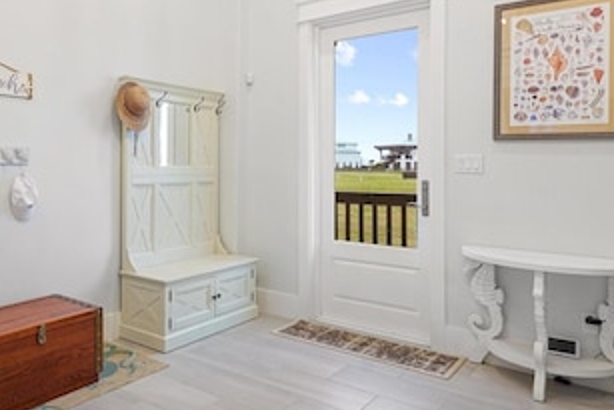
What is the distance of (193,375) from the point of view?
3110mm

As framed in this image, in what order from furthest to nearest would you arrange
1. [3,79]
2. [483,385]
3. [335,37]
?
[335,37] → [483,385] → [3,79]

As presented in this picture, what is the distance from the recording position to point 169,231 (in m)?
3.95

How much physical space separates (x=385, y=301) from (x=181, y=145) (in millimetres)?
1938

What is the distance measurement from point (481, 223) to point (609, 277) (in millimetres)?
692

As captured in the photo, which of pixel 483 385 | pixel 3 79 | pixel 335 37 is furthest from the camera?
pixel 335 37

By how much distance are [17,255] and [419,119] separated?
2.85 meters

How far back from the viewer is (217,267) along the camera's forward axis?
3.87m

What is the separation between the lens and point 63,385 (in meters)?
2.65

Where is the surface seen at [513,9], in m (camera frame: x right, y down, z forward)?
(1.21, -1.22, 3.46)

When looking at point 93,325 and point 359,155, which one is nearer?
point 93,325

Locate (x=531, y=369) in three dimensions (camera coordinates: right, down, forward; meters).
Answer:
(1.17, 0.88, 3.31)

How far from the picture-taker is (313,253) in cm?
433

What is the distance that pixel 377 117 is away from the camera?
407 cm

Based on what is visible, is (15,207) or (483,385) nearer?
(15,207)

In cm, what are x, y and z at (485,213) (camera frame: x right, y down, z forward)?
(107, 3, 366)

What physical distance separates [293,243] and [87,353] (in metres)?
1.98

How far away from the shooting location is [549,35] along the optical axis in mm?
3382

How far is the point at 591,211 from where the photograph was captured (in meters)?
3.38

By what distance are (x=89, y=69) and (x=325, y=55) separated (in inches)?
74.8

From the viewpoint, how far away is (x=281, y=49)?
4.28 m

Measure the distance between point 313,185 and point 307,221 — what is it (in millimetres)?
293

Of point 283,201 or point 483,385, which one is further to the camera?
point 283,201
